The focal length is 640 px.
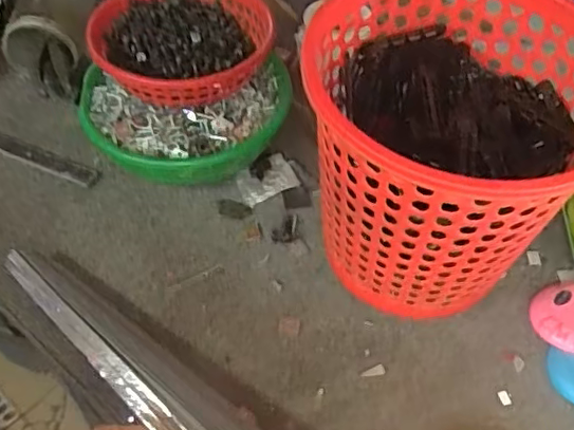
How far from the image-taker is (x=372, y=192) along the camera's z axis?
1.522ft

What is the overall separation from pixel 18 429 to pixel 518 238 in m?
1.368

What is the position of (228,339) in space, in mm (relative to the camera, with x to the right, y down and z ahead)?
(-55, 118, 605)

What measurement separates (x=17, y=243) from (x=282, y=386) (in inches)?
11.74

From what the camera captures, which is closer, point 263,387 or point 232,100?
point 263,387

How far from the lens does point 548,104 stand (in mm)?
566

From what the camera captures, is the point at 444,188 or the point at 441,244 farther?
the point at 441,244

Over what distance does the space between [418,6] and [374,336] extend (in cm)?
30.4

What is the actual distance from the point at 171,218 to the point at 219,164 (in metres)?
0.089

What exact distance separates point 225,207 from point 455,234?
0.300 metres

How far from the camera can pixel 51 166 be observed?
0.705 meters

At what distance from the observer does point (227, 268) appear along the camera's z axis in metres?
0.661

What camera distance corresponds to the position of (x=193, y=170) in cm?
65.1

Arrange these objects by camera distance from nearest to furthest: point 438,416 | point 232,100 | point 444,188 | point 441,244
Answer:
point 444,188, point 441,244, point 438,416, point 232,100

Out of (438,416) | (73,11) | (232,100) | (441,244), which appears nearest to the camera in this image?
(441,244)

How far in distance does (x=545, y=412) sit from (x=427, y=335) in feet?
0.405

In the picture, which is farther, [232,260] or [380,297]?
[232,260]

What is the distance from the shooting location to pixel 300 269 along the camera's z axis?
2.168ft

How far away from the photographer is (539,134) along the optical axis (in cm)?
51.1

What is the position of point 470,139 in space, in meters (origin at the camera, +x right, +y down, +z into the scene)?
(0.147, -0.060, 0.511)

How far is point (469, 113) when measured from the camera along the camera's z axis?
55.0cm

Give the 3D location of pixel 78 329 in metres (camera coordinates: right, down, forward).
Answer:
(-0.180, 0.099, 0.559)

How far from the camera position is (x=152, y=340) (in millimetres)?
580
